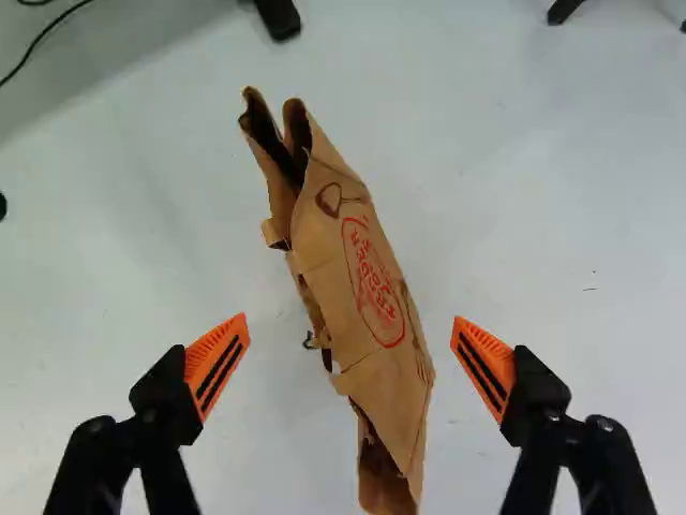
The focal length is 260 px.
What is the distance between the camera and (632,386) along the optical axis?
547mm

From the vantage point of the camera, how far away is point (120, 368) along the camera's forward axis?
0.472 m

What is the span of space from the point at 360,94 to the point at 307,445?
0.707 metres

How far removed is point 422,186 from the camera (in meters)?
0.528

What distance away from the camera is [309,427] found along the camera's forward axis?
19.42 inches

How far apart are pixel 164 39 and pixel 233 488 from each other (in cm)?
89.5

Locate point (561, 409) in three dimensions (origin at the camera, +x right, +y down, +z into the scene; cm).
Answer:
(9.5, 6.4, 11.4)

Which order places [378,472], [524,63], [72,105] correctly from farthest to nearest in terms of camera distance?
[524,63] → [72,105] → [378,472]

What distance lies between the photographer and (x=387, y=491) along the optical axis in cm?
22.6

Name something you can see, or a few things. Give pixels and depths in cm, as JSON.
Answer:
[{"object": "crumpled bag", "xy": [359, 279], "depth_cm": 26.6}]

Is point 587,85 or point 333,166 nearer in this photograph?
point 333,166

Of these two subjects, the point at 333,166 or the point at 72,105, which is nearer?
the point at 333,166

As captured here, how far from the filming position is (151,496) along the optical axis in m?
0.079

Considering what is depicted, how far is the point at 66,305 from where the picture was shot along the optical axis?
0.469 metres

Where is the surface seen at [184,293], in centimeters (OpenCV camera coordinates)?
(-31.8, 4.8, 48.6)

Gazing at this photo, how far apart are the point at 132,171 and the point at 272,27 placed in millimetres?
392

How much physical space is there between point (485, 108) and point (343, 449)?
758 mm

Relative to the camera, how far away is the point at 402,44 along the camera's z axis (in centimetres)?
53.5
